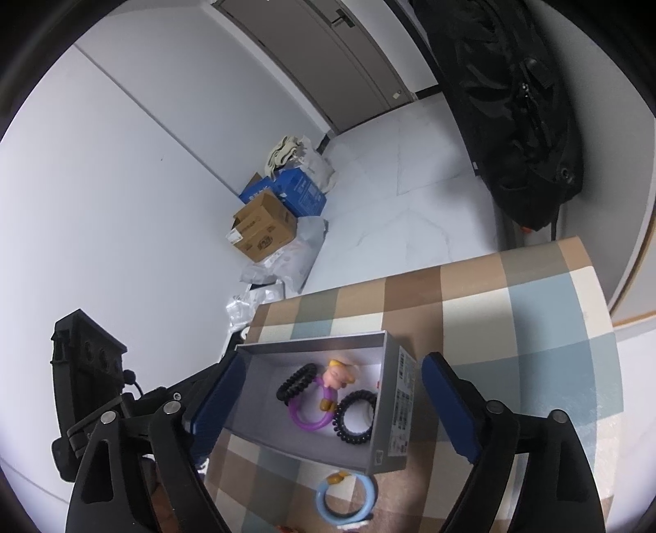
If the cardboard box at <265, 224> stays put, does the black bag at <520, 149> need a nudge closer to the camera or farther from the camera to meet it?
Farther
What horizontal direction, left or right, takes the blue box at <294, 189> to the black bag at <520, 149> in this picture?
Right
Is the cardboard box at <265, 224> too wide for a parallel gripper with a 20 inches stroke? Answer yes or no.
No
